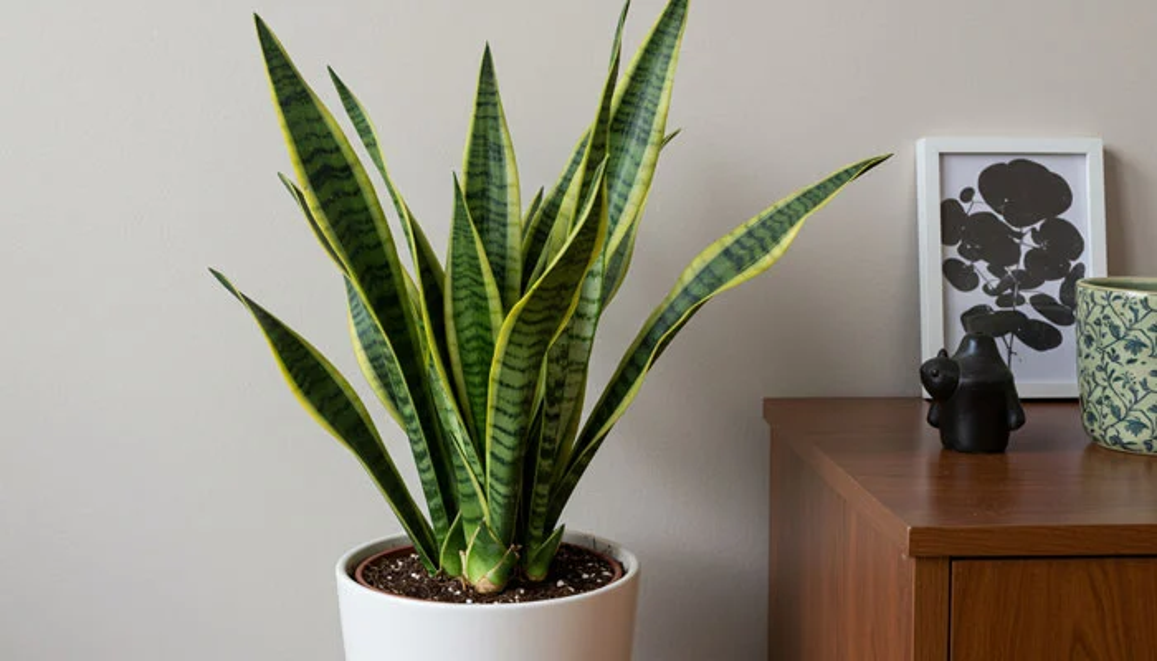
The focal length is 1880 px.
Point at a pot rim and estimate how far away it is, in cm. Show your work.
Pixel: (410, 602)
Edges: (338, 575), (638, 572)
Size in the image = sqrt((638 - 338)^2 + (575 - 572)^2) = 300 px
Real size: about 21.8 cm
Depth = focal length * real size / size in the image = 1880 * 21.8 / 300 = 136.6 cm
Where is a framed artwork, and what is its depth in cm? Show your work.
Pixel: (1009, 247)
Edges: (999, 137), (1025, 395)
Size in the image = sqrt((1025 - 999)^2 + (395 - 137)^2) = 259 px
Real size: about 21.1 cm
Depth = focal length * real size / size in the image = 1880 * 21.1 / 259 = 153.2 cm
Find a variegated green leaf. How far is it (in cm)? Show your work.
Pixel: (574, 329)
Edges: (534, 547), (628, 2)
Size in the image = sqrt((628 - 534)^2 + (547 - 2)^2) = 553 px
Real size: about 38.5 cm
Depth = focal length * real size / size in the image = 1880 * 38.5 / 553 = 130.9 cm
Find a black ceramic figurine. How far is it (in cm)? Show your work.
Pixel: (972, 397)
Edges: (961, 341), (985, 451)
Size in the image = sqrt((985 - 961)^2 + (451 - 341)^2) = 113 px
Real size: about 7.9 cm
Depth = focal length * real size / size in the image = 1880 * 7.9 / 113 = 131.4 cm
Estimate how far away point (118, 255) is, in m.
1.513
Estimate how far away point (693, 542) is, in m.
1.565
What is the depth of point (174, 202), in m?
1.509
